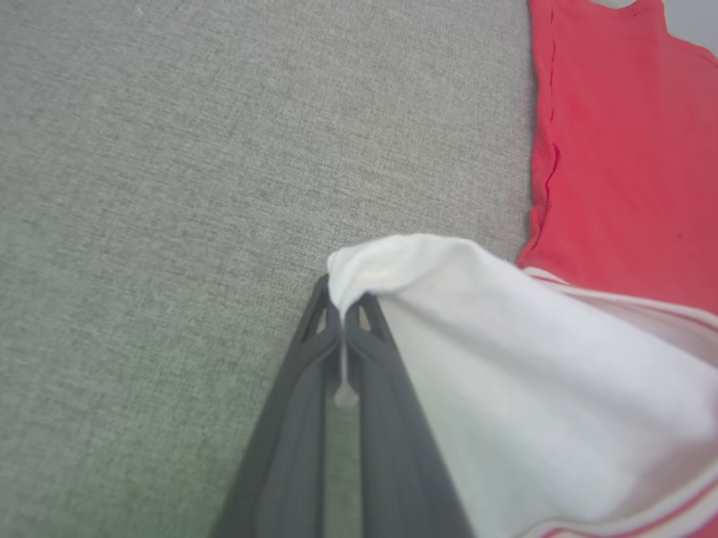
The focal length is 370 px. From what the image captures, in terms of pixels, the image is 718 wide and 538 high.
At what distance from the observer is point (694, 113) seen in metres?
0.215

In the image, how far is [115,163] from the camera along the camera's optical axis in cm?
12.6

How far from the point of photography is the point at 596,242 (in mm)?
158

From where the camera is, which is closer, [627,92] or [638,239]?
[638,239]

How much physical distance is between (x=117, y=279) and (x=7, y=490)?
2.44 inches

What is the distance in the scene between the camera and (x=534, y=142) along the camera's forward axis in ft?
0.571

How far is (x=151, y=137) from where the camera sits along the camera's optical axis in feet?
0.435

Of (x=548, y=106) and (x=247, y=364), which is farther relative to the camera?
(x=548, y=106)

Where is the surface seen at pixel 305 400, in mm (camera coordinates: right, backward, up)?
(-9, -65, -23)

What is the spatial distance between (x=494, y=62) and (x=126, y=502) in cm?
24.4

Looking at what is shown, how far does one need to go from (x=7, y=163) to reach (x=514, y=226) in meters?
0.188

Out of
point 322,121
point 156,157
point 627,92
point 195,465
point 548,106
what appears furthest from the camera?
point 627,92

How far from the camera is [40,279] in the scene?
0.360ft

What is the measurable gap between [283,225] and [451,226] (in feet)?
0.214

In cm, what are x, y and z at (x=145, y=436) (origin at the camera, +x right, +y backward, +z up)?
(-6.0, -10.4, -4.7)

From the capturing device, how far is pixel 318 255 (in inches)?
5.11

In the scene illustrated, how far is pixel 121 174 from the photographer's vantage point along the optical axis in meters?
0.125

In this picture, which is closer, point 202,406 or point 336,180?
point 202,406

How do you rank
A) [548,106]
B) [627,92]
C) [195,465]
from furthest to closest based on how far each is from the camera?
1. [627,92]
2. [548,106]
3. [195,465]

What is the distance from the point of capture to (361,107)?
0.159 m

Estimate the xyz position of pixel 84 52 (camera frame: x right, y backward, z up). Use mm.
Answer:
(-111, -142, 87)
